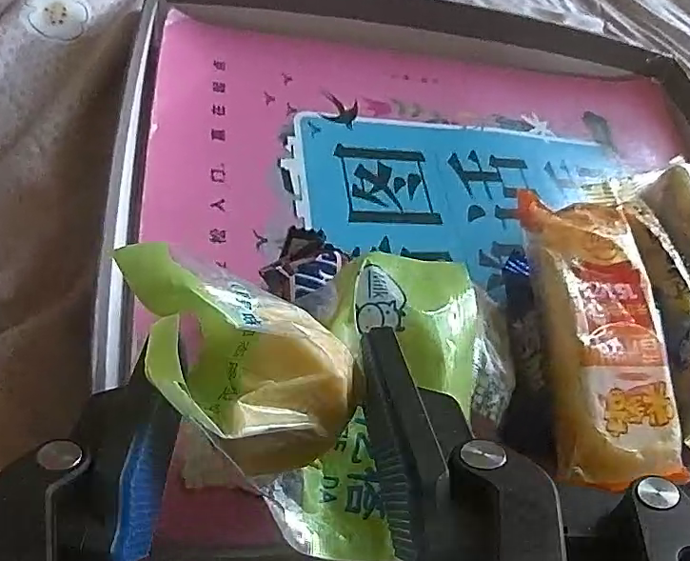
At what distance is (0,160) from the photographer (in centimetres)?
17.3

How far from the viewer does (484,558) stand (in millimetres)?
67

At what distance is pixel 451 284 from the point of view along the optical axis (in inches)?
5.62

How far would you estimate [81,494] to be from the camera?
0.074 metres

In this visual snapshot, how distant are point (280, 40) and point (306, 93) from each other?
0.111ft

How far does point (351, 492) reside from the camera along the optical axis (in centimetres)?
12.3

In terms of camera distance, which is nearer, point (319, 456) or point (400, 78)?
point (319, 456)

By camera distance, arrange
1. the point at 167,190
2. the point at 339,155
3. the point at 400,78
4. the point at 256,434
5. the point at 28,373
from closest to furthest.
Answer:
the point at 256,434, the point at 28,373, the point at 167,190, the point at 339,155, the point at 400,78

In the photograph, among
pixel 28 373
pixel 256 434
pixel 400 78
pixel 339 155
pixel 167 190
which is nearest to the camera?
pixel 256 434

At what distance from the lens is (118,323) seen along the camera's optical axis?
0.155 metres

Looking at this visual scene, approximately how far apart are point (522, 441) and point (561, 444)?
0.094 feet

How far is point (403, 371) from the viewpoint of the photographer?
105mm

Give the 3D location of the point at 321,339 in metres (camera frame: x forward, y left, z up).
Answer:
(0.104, 0.004, -0.010)

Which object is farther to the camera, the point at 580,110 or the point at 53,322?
the point at 580,110

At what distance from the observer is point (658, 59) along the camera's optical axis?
299 millimetres

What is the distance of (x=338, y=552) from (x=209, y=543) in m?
0.044

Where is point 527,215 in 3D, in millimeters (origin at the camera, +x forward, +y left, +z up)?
(174, -56, 18)

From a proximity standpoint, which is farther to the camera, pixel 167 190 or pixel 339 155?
pixel 339 155

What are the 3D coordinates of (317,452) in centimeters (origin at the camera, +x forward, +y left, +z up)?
(10.3, 0.4, -3.1)

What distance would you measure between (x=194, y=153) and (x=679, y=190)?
0.206 metres

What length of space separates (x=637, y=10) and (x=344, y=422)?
0.449m

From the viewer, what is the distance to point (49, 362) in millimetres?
147

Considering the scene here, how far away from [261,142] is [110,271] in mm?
90
